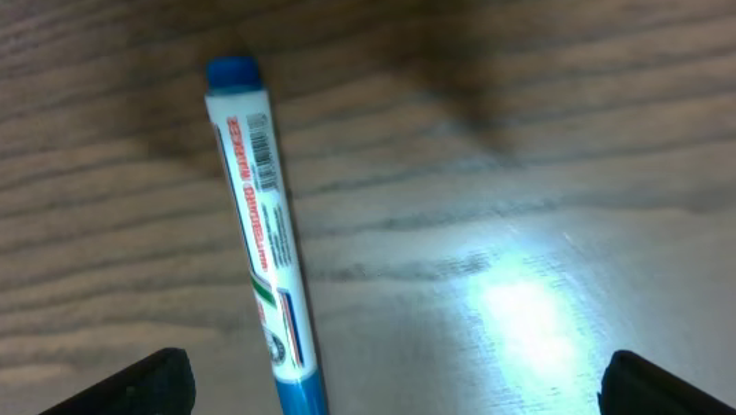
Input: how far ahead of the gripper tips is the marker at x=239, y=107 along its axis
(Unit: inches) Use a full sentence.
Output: The approach depth from the fingertips to the marker at x=239, y=107 is about 1.6 in.
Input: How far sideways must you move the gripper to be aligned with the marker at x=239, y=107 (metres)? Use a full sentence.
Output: The side offset from the fingertips to the marker at x=239, y=107 works out to 0.038 m to the left.
